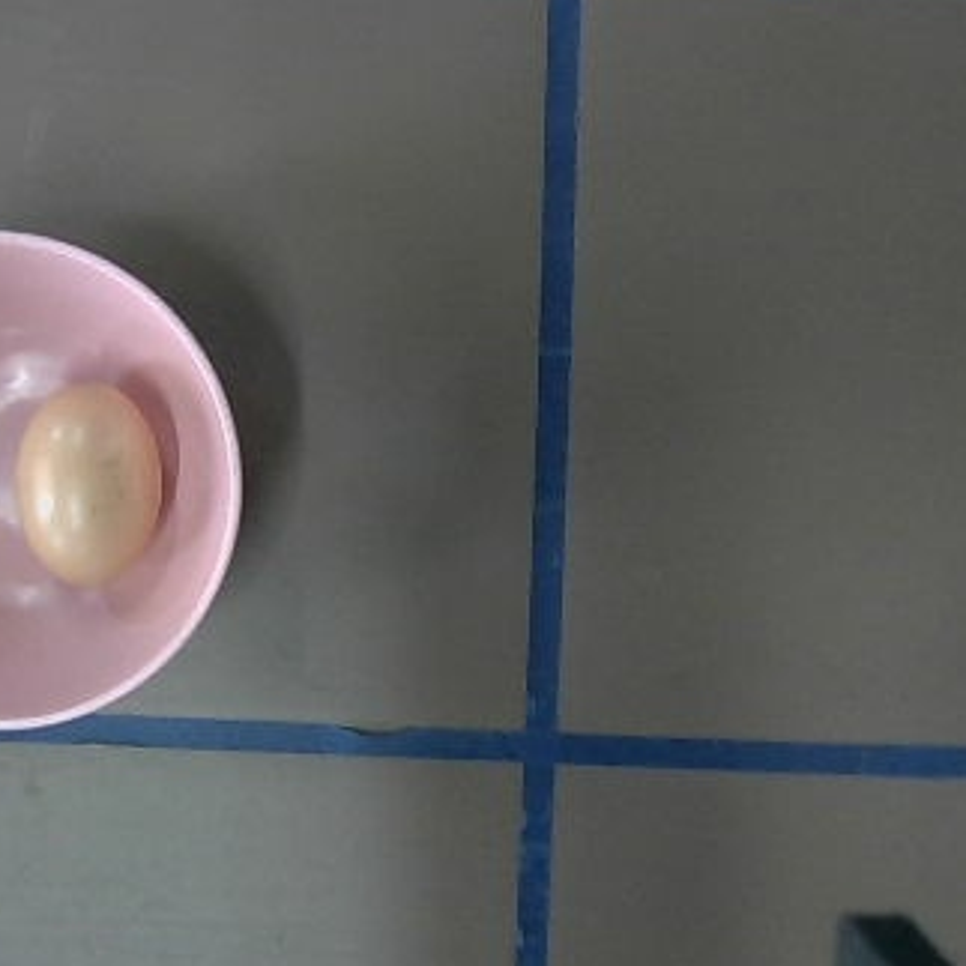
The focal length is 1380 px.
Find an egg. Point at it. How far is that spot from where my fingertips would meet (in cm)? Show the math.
Where the fingertips would meet: at (402, 953), depth ~ 16.0 cm
Egg: at (91, 459), depth ~ 39.3 cm
Forward = object depth - fingertip depth = 39.3 - 16.0 = 23.3 cm
Right of the fingertips ~ -7.1 cm
Down from the fingertips ~ -5.6 cm
Distance = sqrt(forward**2 + right**2 + down**2) = sqrt(23.3**2 + (-7.1)**2 + (-5.6)**2) = 25.0 cm
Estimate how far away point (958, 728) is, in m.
0.42
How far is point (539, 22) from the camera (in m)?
0.41
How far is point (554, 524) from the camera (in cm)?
42.3
